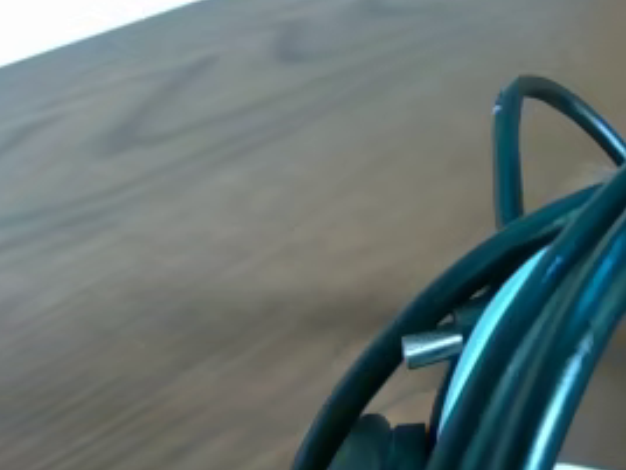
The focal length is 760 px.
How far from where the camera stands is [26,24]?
1.641 feet

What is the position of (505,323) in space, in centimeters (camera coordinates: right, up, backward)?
(2.0, -0.9, -7.6)

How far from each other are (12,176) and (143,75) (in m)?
0.11

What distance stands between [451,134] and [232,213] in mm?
156

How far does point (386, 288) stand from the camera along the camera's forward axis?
15.97 inches

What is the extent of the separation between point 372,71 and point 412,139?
7.5 centimetres

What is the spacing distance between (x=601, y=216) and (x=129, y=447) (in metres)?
0.30

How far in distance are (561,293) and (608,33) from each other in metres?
0.59

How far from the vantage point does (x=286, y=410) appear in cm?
35.6

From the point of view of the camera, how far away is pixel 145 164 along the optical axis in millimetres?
461

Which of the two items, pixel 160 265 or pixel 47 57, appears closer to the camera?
pixel 160 265

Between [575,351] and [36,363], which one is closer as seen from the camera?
[575,351]

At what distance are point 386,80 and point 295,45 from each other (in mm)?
73

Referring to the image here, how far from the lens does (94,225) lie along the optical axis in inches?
16.83

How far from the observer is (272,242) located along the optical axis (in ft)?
1.39

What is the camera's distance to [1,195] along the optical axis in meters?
0.44

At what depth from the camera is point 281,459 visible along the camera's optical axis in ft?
1.11

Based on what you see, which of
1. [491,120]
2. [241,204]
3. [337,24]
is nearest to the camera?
[241,204]

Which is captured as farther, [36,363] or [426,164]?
[426,164]

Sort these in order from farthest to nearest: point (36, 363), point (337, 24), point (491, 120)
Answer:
point (337, 24) > point (491, 120) > point (36, 363)

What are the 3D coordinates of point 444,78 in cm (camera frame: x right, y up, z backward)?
(9.5, 11.2, -53.3)

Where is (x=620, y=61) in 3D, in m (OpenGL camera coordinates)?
(0.242, 0.137, -0.563)

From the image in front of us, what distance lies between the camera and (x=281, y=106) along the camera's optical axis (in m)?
0.50
